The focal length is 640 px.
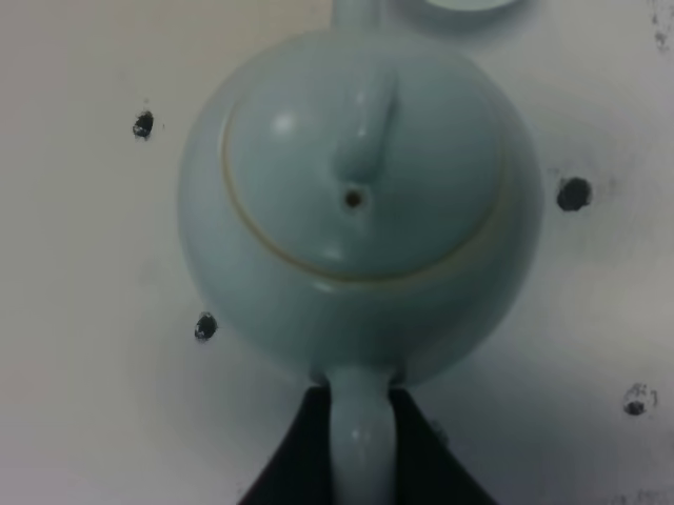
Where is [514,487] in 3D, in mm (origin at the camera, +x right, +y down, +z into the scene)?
(60, 81, 220)

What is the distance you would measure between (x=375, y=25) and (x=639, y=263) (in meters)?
0.117

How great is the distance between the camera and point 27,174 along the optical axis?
279 mm

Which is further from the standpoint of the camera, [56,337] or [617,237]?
[56,337]

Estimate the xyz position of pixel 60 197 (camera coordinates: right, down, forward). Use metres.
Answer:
(-0.118, -0.023, 0.274)

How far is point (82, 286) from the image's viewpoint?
0.274m

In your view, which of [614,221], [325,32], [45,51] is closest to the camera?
[614,221]

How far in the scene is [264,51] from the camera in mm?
237

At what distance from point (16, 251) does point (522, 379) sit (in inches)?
8.62

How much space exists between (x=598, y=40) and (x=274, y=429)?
0.583 feet

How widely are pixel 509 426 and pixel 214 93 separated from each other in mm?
161

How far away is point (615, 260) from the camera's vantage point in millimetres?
203

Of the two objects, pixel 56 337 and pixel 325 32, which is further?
pixel 56 337

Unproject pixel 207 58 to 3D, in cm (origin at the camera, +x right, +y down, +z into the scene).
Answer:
(-4.9, -7.3, 24.6)

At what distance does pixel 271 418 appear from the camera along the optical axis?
0.249m

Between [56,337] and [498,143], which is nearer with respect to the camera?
[498,143]

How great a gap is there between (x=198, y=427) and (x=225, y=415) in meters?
0.014

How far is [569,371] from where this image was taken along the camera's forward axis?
21.1 cm

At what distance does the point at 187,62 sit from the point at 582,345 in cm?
17.7

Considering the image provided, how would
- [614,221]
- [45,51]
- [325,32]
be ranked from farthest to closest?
[45,51]
[325,32]
[614,221]

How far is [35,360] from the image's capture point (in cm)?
28.5

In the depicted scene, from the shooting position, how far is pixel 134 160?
261 millimetres

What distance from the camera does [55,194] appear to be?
10.83 inches
